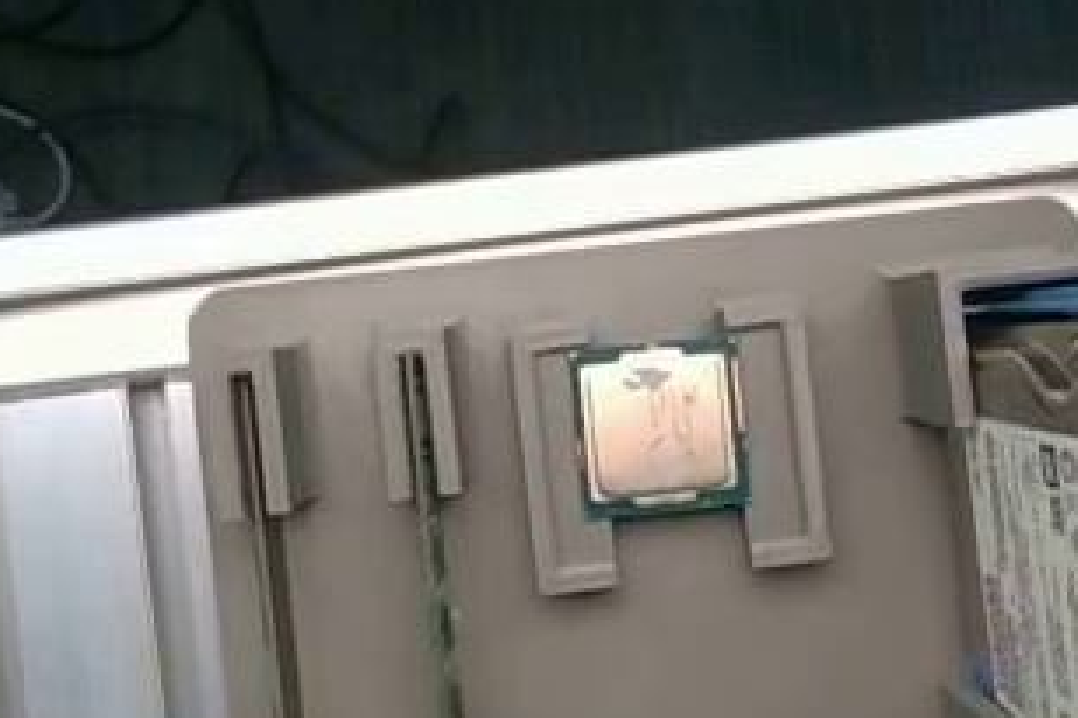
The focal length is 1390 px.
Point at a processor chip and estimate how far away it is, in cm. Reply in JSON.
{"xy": [659, 408], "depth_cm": 30.5}
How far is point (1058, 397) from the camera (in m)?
0.24
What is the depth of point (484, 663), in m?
0.31
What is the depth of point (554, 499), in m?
0.31
